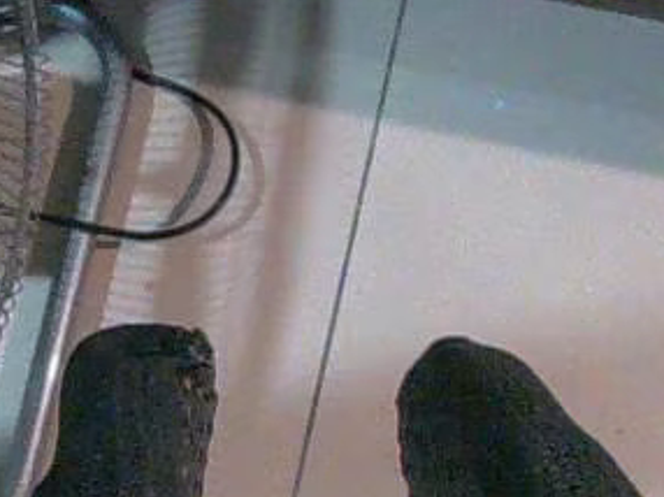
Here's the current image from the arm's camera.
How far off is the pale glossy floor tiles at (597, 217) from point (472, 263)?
0.096 meters.
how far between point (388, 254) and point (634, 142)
0.197 meters.
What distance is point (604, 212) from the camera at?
0.702 meters.
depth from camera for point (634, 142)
0.716 meters.
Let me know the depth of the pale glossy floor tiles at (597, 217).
0.701 meters.
